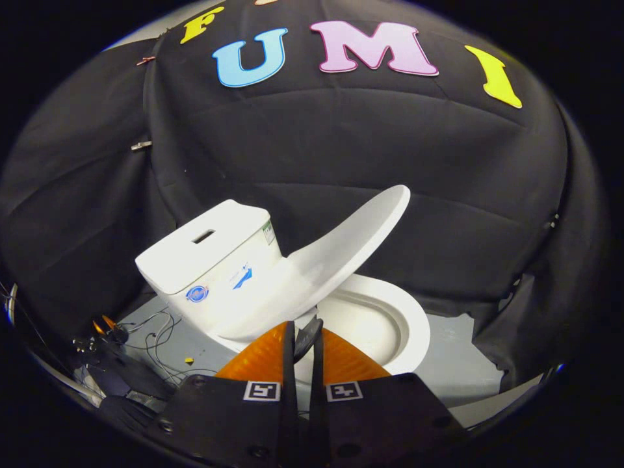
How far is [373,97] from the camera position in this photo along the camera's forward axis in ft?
1.558

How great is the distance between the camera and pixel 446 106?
0.399m

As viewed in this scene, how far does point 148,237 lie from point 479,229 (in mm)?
1584

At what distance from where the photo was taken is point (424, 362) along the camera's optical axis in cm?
54.3

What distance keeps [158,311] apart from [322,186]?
1286 mm

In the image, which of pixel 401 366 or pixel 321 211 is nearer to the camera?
pixel 401 366

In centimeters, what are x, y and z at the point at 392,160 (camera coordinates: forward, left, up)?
(57.3, -24.3, 25.3)

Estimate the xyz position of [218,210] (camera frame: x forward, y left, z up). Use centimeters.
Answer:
(61.2, 28.7, 8.4)

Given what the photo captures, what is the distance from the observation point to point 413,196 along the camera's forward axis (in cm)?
61.2

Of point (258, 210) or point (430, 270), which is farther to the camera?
point (430, 270)

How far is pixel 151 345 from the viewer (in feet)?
2.520

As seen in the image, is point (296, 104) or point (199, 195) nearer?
point (296, 104)

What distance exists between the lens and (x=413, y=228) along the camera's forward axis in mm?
672

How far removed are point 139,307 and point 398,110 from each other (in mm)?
1842

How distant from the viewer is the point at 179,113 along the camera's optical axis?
0.716 meters

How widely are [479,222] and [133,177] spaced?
1.548 metres

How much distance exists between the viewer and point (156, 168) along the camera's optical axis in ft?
2.832
